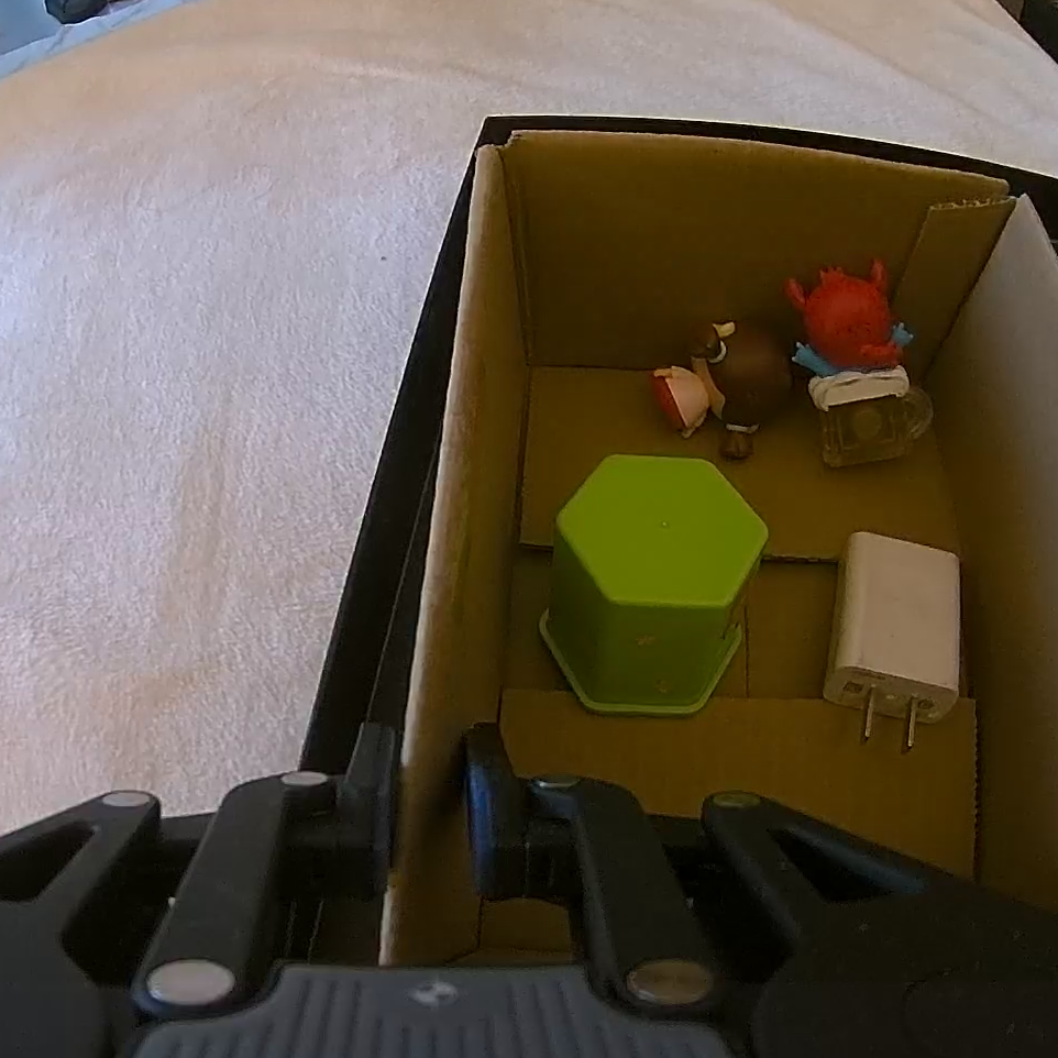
**Question:** Would a gripper moving from the brown figurine seen at column 735, row 385 to the white charger need to go leftward in the frame?
**Answer:** No.

**Question:** After a left-right flip of the picture, where would the white charger sit relative to the green hexagonal cup: right or left?
**Answer:** Left.

**Question:** Would cropping away the right half of this picture keep the part of the white bed cover seen at column 58, row 361 in view?
**Answer:** Yes.

**Question:** Reading the photo as a north-up map, which of the red figurine seen at column 848, row 319 or the white charger would you reach first when walking in from its northern edge?
**Answer:** The red figurine.

